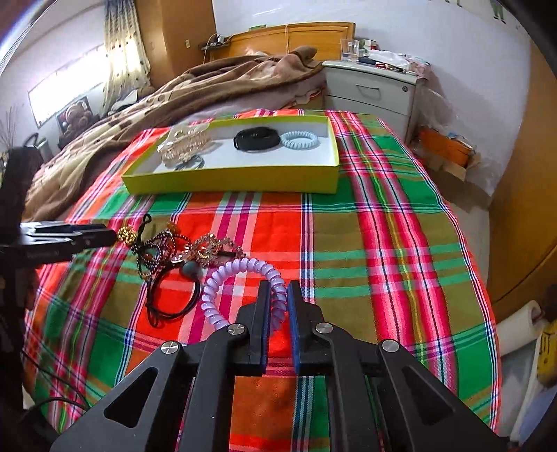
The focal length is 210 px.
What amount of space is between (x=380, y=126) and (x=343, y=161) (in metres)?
0.170

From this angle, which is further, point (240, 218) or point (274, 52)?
point (274, 52)

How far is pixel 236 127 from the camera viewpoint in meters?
0.312

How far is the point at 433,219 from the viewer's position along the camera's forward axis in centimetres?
18.0

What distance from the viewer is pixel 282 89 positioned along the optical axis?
669mm

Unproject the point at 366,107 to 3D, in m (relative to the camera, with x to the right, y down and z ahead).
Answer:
(0.369, -0.523, 0.723)

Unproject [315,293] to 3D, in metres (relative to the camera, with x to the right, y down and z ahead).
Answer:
(0.028, 0.043, 0.149)

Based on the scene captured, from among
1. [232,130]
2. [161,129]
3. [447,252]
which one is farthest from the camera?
[161,129]

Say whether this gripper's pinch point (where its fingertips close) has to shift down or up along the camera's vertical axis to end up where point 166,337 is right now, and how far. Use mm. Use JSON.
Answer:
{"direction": "down", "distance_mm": 40}

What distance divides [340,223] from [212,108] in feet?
1.985

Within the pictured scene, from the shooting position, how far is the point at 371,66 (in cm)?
62.6

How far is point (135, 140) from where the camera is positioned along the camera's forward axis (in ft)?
1.358

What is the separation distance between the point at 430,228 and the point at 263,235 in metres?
0.165

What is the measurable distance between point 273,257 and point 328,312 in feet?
0.204

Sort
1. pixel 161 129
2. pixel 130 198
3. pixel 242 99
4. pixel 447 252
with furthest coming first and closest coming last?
pixel 242 99
pixel 161 129
pixel 130 198
pixel 447 252

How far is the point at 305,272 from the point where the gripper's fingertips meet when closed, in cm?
3.9

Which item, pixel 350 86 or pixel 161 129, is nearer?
pixel 161 129

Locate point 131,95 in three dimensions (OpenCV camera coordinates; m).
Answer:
(-1.610, -1.528, 1.588)

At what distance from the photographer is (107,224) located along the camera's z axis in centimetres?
21.9

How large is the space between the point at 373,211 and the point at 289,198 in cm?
8.6

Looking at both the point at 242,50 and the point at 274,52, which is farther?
the point at 242,50

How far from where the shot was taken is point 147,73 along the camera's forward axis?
5.298ft

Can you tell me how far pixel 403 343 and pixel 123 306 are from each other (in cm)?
22.4

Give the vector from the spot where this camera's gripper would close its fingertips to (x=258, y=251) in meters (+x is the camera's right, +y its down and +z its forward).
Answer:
(-0.016, -0.022, 0.048)

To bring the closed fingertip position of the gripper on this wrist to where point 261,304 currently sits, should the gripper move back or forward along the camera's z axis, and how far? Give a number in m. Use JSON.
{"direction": "back", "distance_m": 0.036}

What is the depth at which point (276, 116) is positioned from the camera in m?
0.296

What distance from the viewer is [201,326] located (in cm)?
13.6
